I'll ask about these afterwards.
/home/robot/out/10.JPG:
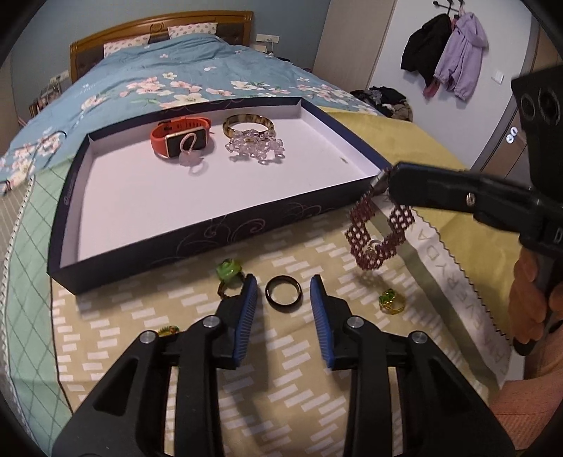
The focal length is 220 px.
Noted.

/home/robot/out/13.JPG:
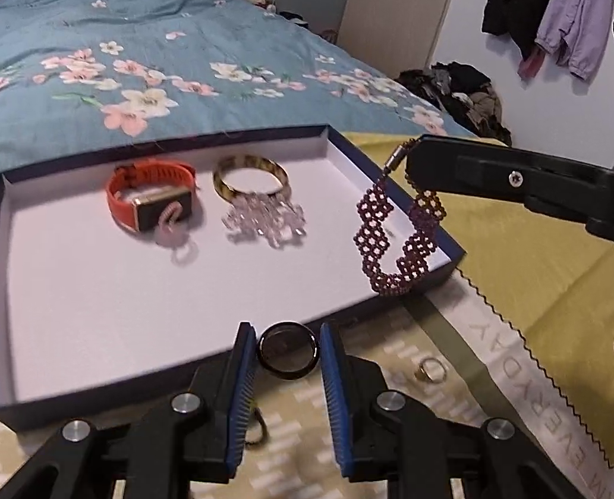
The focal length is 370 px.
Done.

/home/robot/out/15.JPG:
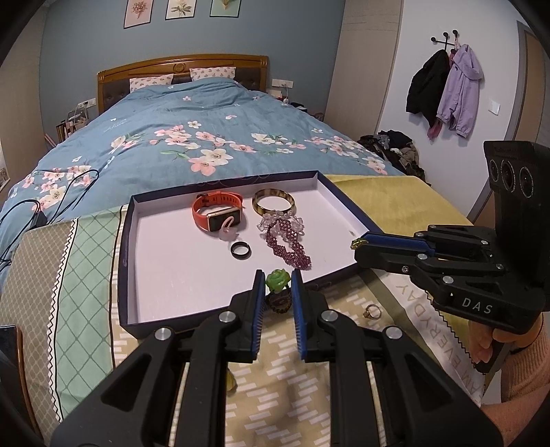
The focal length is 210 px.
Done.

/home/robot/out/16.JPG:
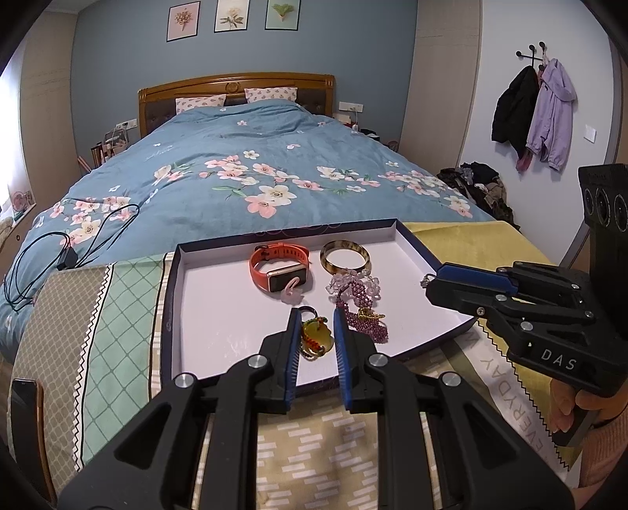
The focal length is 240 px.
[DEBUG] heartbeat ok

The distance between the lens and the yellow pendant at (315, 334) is 11.8cm.
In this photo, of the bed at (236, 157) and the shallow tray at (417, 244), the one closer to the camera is the shallow tray.
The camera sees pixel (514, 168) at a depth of 116.5cm.
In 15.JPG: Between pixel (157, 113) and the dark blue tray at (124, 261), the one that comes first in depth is the dark blue tray at (124, 261).
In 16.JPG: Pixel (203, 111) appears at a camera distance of 145.6cm.
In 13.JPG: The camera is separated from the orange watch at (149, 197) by 21.7cm.
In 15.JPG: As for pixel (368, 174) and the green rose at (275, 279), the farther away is pixel (368, 174).
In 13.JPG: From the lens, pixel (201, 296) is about 20.6cm away.
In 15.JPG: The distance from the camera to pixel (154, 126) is 65.9cm.
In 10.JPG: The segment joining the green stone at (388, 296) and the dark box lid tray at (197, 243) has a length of 12.7cm.
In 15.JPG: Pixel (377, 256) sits 13.5cm from the camera.
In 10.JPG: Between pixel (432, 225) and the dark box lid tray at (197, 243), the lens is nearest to the dark box lid tray at (197, 243).
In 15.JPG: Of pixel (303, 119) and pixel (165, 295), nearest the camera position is pixel (165, 295).
